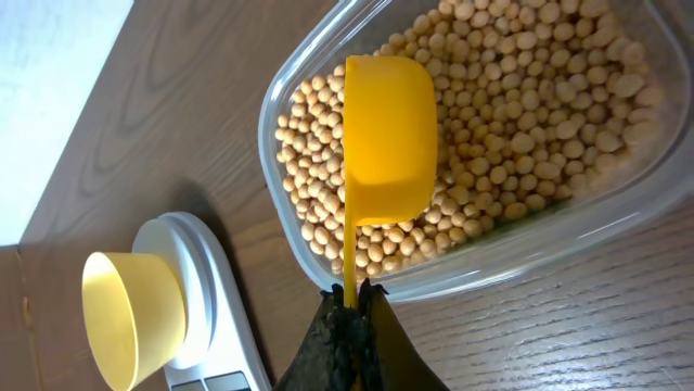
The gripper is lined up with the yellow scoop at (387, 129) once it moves 13 mm right and 45 mm up.
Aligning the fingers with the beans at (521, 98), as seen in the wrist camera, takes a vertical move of 49 mm up.
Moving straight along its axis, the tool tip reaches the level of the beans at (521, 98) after 64 mm.
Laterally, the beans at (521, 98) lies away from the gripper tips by 67 mm right.
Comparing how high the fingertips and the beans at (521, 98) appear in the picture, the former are lower.
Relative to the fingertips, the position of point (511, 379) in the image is lower.
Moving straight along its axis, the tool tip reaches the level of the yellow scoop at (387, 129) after 31 mm.
